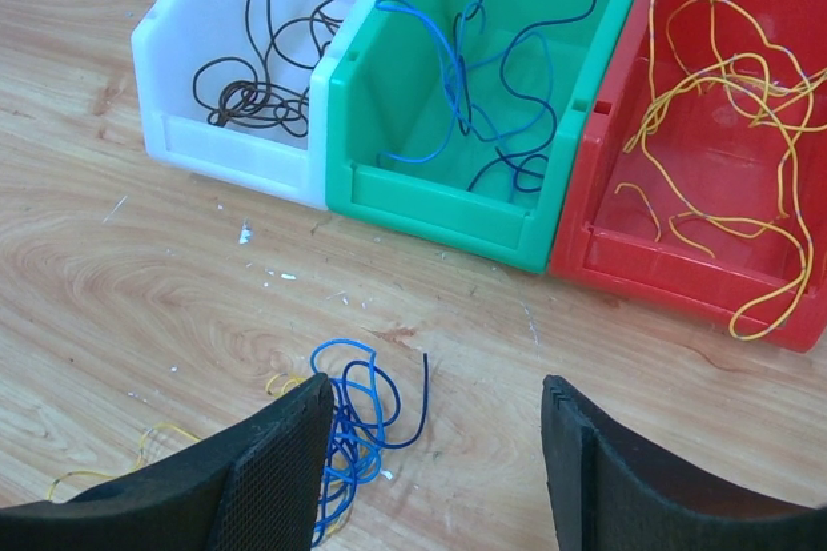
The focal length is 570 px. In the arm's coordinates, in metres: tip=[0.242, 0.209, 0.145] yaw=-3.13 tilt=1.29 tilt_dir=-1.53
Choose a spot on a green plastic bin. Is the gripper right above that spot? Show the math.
Green plastic bin: at (389, 112)
Spot straight below the gripper: (481, 473)
Gap right in the image ≈ -0.044 m
Gap up in the image ≈ 0.187 m
Image right, in the arm's axes = (cos(yaw), sin(yaw)) = (cos(-3.13), sin(-3.13)) = (-1.000, -0.012)
Image up, in the arm's axes = (-sin(yaw), cos(yaw)) = (0.012, -1.000)
Move = gap right · image right + gap up · image up = -0.044 · (-1.000, -0.012) + 0.187 · (0.012, -1.000) = (0.046, -0.186) m
Goal = tip + move = (0.242, 0.209) + (0.046, -0.186) = (0.288, 0.023) m
Distance to move = √(0.046² + (-0.186)²) = 0.192 m
Lined up (within 0.02 m)? 0.192 ≥ 0.02, so no
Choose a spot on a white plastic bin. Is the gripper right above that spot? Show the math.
White plastic bin: at (189, 32)
Spot straight below the gripper: (481, 473)
Gap right in the image ≈ -0.155 m
Gap up in the image ≈ 0.234 m
Image right, in the arm's axes = (cos(yaw), sin(yaw)) = (cos(-3.13), sin(-3.13)) = (-1.000, -0.012)
Image up, in the arm's axes = (-sin(yaw), cos(yaw)) = (0.012, -1.000)
Move = gap right · image right + gap up · image up = -0.155 · (-1.000, -0.012) + 0.234 · (0.012, -1.000) = (0.158, -0.232) m
Goal = tip + move = (0.242, 0.209) + (0.158, -0.232) = (0.400, -0.023) m
Distance to move = √(0.158² + (-0.232)²) = 0.281 m
Lined up (within 0.02 m)? 0.281 ≥ 0.02, so no
